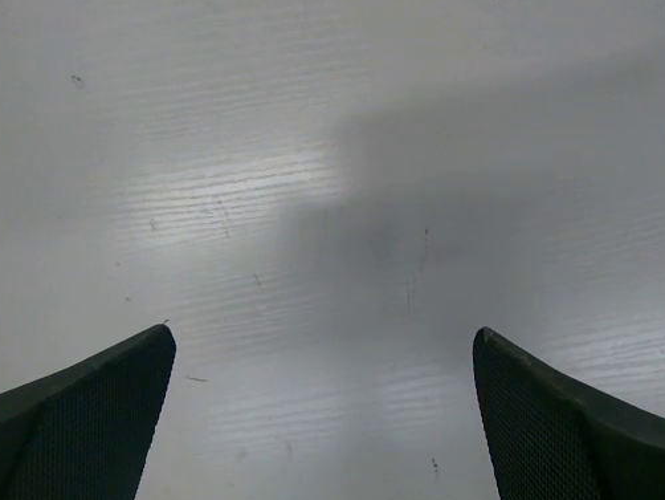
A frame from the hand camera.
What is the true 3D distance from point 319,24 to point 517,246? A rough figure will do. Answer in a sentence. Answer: A string stretched from point 319,24 to point 517,246 would measure 15cm.
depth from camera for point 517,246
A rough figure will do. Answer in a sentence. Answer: Looking through the camera, point 517,246 is about 27cm away.
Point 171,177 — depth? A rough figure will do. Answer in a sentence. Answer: Seen from the camera, point 171,177 lies at a depth of 27cm.
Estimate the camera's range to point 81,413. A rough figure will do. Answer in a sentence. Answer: Relative to the camera, point 81,413 sits at a depth of 10cm.
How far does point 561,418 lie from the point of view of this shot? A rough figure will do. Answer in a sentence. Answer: Relative to the camera, point 561,418 sits at a depth of 9cm.
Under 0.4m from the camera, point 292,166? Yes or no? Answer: Yes
